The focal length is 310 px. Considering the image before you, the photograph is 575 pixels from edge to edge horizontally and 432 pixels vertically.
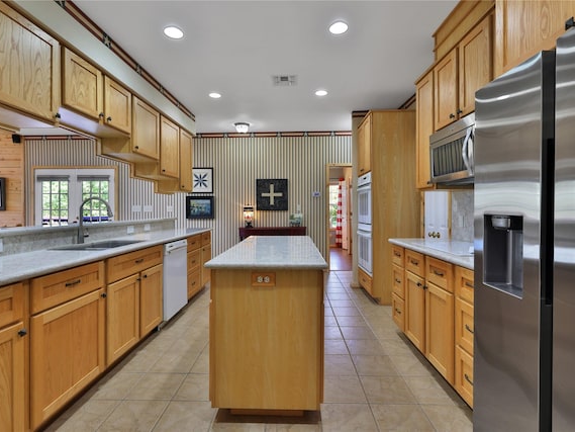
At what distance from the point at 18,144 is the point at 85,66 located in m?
5.16

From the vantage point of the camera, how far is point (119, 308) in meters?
2.34

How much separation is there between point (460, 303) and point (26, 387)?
7.68ft

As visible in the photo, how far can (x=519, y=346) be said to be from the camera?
115 centimetres

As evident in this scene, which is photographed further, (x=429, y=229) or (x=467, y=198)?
(x=429, y=229)

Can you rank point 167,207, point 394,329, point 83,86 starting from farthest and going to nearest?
point 167,207 → point 394,329 → point 83,86

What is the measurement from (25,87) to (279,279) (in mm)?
1971

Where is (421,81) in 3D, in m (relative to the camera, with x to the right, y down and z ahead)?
(1.24, -1.24, 2.80)

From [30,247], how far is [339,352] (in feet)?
8.14

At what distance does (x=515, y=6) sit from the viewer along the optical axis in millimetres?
1457

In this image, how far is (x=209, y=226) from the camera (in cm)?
626

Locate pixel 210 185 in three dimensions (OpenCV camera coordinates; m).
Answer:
(-1.55, -0.62, 6.22)

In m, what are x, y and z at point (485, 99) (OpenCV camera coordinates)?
(0.88, -0.52, 1.34)

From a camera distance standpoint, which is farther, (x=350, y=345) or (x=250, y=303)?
(x=350, y=345)

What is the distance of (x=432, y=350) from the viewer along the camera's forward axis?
7.14 feet

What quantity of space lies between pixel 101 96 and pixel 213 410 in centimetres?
261

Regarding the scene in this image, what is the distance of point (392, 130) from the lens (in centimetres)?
392

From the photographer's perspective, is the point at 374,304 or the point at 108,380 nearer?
the point at 108,380

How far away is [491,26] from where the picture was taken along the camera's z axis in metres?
1.88

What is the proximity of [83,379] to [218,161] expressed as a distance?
15.8 ft

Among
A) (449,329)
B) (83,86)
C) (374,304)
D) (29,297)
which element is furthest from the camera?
(374,304)

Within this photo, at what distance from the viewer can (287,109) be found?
4653 millimetres

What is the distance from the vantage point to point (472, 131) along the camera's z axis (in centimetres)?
192
